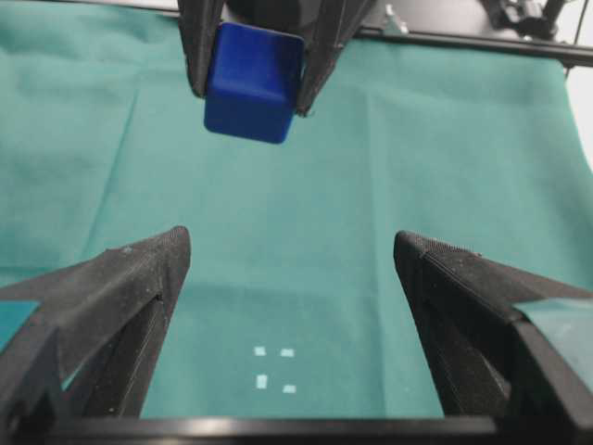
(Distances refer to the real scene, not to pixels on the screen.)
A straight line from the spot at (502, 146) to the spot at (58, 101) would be 44.1 cm long.
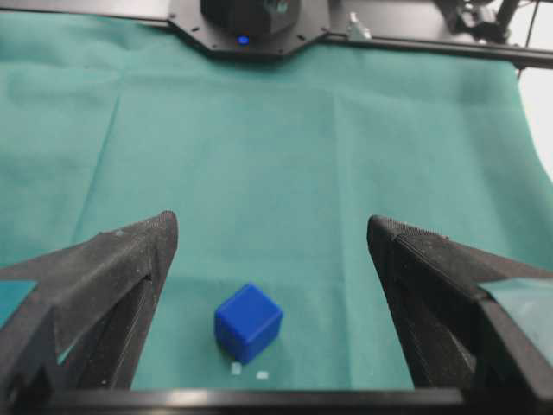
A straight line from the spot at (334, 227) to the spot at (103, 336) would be 39.0 cm long.
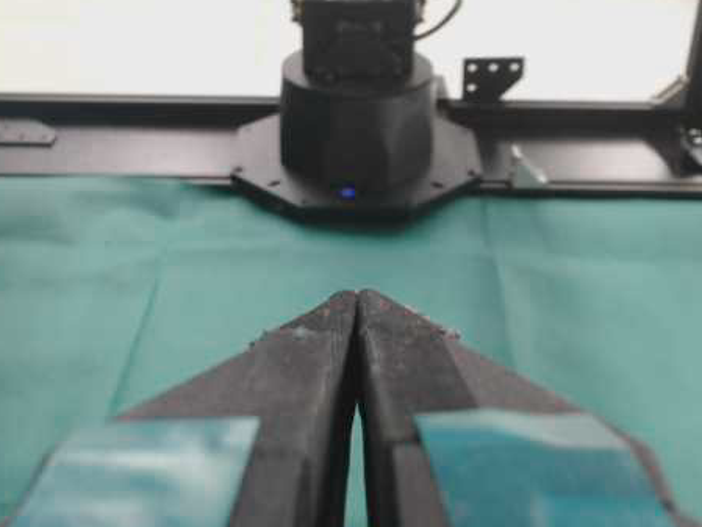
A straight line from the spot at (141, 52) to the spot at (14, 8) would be 60.5 cm long.
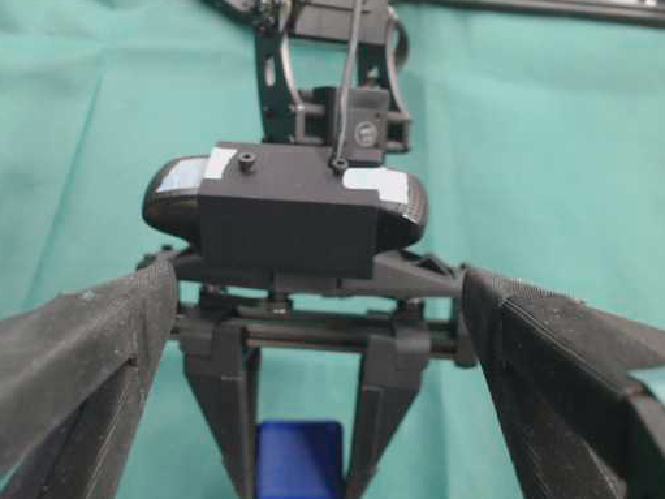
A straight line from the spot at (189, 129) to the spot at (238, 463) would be 30.3 cm long.
